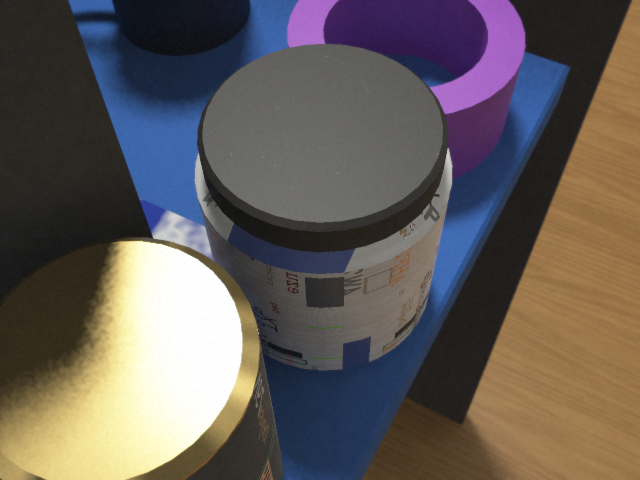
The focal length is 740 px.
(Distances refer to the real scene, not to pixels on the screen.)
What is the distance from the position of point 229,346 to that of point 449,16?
0.814ft

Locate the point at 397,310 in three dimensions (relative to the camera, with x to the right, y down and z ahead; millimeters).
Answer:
(28, 26, 270)

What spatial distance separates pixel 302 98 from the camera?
0.248m

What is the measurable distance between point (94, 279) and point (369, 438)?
0.442 ft

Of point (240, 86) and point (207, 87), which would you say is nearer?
point (240, 86)

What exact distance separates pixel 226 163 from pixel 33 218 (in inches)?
2.35

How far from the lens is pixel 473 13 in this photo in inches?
13.97

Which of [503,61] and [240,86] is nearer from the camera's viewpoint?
[240,86]

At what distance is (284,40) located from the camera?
0.411 meters

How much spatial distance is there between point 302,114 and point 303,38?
109 mm

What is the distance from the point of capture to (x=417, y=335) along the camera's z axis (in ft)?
1.009

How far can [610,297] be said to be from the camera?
1248 mm

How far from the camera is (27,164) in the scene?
19.1 cm

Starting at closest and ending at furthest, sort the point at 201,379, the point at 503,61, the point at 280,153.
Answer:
the point at 201,379, the point at 280,153, the point at 503,61

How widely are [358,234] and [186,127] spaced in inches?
7.10

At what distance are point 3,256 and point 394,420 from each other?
98.2 centimetres

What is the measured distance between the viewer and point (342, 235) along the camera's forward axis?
0.222 meters

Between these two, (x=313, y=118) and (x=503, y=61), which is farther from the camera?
(x=503, y=61)

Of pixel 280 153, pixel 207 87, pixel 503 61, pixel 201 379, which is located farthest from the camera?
pixel 207 87

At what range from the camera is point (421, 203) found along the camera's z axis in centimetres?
23.1

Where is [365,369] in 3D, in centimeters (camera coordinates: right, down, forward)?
(1.8, 5.2, 29.9)

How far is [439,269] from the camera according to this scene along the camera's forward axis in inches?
12.81

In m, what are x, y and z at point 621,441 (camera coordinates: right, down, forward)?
(0.451, 0.302, 1.109)
